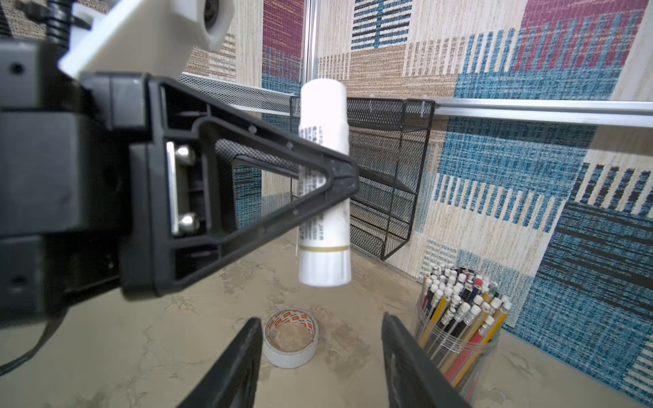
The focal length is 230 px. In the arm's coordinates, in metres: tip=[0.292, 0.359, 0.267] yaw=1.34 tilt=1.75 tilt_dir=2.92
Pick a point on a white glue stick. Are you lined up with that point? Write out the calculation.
White glue stick: pixel (323, 218)
Going straight down, the gripper lands: below the image
Error right in the image ≈ -0.002 m
Error up in the image ≈ 0.019 m
Image right, in the arm's axes = (cos(yaw), sin(yaw)) = (cos(1.34), sin(1.34)) = (0.229, 0.973)
Image up, in the arm's axes = (-sin(yaw), cos(yaw)) = (-0.973, 0.229)
Move = error right * image right + error up * image up = -0.002 * (0.229, 0.973) + 0.019 * (-0.973, 0.229) = (-0.019, 0.002) m
Goal = tip + move = (0.292, 0.359) + (-0.019, 0.002) = (0.273, 0.361) m
Distance to move = sqrt((-0.019)^2 + 0.002^2) = 0.019 m
Lined up (within 0.02 m)? 0.019 < 0.02, so yes
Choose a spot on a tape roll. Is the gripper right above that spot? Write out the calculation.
Tape roll: pixel (290, 341)
Going straight down, the gripper lands: below the image
Error right in the image ≈ -0.028 m
Error up in the image ≈ 0.228 m
Image right, in the arm's axes = (cos(yaw), sin(yaw)) = (cos(1.34), sin(1.34)) = (0.229, 0.973)
Image up, in the arm's axes = (-sin(yaw), cos(yaw)) = (-0.973, 0.229)
Move = error right * image right + error up * image up = -0.028 * (0.229, 0.973) + 0.228 * (-0.973, 0.229) = (-0.228, 0.025) m
Goal = tip + move = (0.292, 0.359) + (-0.228, 0.025) = (0.064, 0.384) m
Distance to move = sqrt((-0.228)^2 + 0.025^2) = 0.229 m
Lined up (within 0.02 m)? 0.229 >= 0.02, so no
